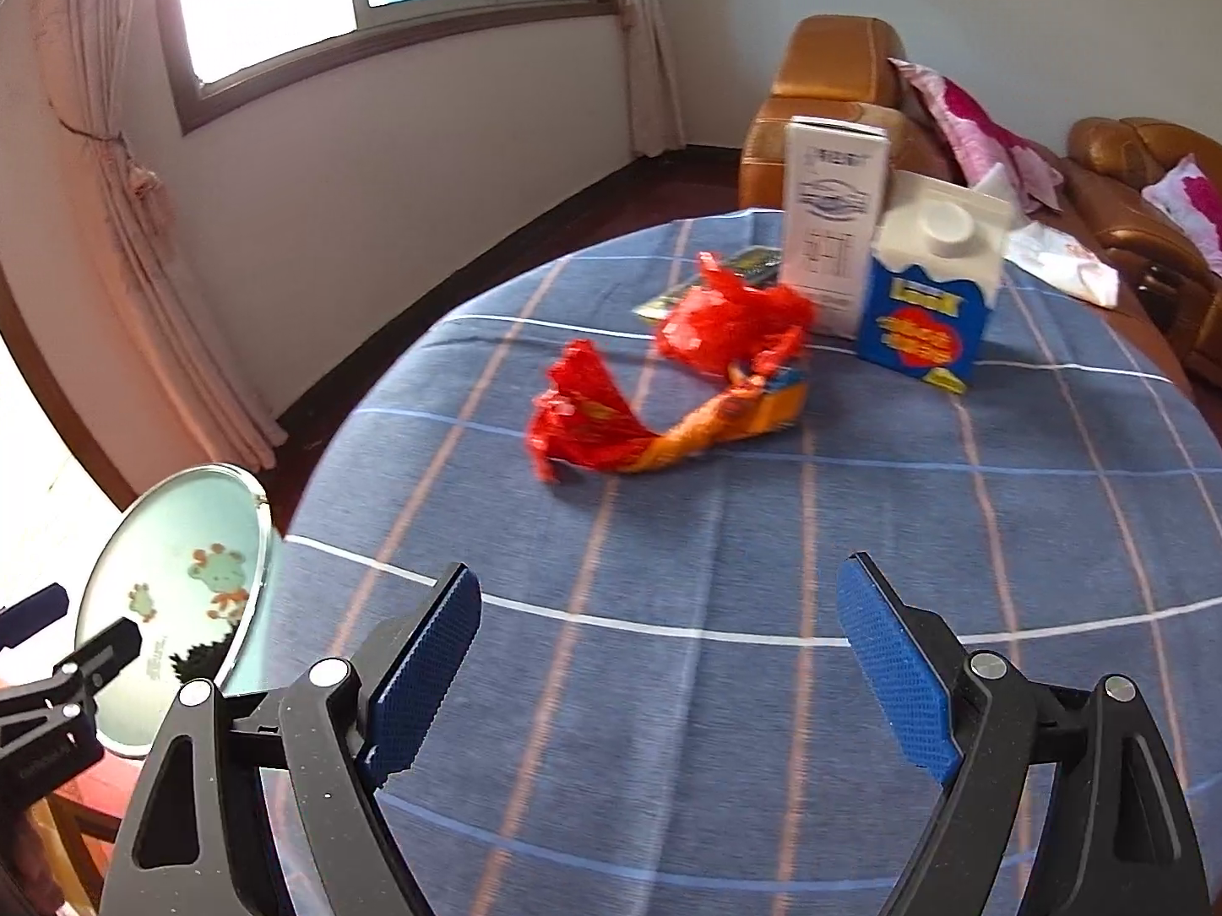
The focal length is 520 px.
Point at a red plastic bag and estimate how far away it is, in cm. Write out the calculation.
Position in the image: (723, 323)
Endpoints: (712, 375), (751, 288)
Size in the image = sqrt((751 - 712)^2 + (375 - 288)^2) = 95 px
Physical size ≈ 5.0 cm
Distance from the camera = focal length * physical size / size in the image = 520 * 5.0 / 95 = 27.4 cm
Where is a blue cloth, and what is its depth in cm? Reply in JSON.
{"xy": [661, 770], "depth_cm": 14.9}
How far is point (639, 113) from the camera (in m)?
2.139
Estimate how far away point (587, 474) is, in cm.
24.8
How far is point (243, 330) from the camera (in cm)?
93.8
